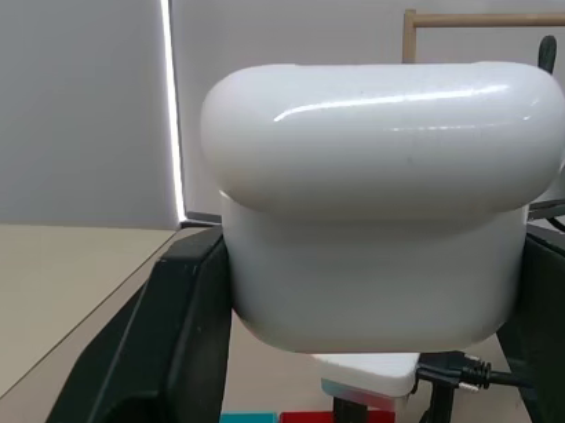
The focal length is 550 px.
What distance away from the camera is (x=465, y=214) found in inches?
3.06

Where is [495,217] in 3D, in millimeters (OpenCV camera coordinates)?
(32, 1, 81)

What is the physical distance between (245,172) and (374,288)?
29mm

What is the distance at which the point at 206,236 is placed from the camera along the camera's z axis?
96 mm

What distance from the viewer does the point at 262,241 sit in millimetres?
87

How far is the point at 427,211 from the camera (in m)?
0.077

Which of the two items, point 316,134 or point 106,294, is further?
point 106,294

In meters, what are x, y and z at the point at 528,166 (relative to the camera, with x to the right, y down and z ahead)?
(0.034, -0.006, 0.072)

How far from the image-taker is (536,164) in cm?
7.2

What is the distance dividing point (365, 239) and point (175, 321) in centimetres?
3.2

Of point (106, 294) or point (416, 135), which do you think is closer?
point (416, 135)

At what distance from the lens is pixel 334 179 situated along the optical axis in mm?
74

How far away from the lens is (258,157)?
0.244ft

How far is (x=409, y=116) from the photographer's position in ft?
0.237

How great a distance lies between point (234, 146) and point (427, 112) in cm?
2.7

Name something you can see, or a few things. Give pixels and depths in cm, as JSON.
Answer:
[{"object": "case", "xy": [383, 204], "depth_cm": 7.6}]
